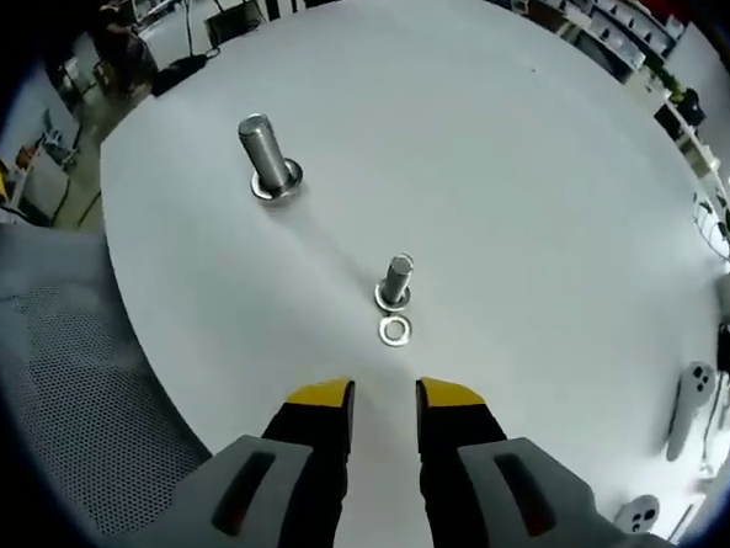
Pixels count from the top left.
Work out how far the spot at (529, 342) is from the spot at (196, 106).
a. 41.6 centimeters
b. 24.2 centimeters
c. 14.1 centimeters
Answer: a
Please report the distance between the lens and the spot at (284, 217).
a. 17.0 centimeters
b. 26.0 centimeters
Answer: a
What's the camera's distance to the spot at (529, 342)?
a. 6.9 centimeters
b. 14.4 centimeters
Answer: b
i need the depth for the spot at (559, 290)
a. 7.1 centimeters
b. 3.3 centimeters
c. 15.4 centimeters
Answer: c
